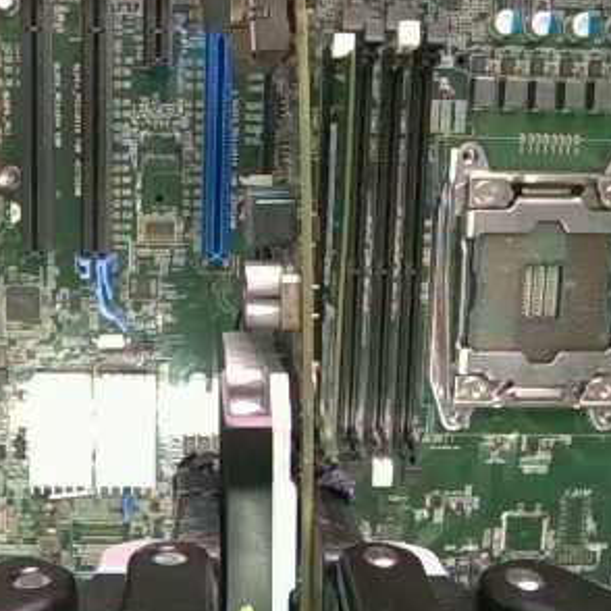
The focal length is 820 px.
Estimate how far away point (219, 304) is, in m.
0.288
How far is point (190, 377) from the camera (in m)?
0.291
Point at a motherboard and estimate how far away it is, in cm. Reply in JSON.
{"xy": [520, 19], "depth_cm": 27.8}
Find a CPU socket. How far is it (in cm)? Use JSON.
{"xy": [539, 273], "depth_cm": 28.8}
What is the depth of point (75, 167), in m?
0.281
